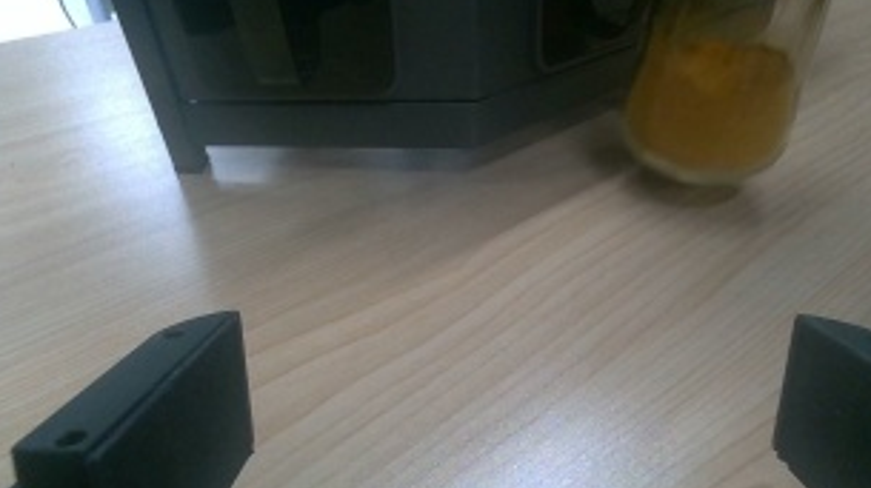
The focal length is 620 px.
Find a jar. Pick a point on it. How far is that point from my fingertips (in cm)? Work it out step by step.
Where the fingertips would meet: at (511, 345), depth ≈ 11.4 cm
Jar: at (738, 9), depth ≈ 19.5 cm
Ahead = object depth - fingertip depth = 19.5 - 11.4 = 8.1 cm
Right of the fingertips ≈ 7.9 cm
Down from the fingertips ≈ -10.0 cm
Distance = √(ahead² + right² + down²) = √(8.1² + 7.9² + (-10.0)²) = 15.1 cm
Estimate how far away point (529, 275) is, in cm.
21.3
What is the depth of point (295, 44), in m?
0.206
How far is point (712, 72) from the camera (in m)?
0.209
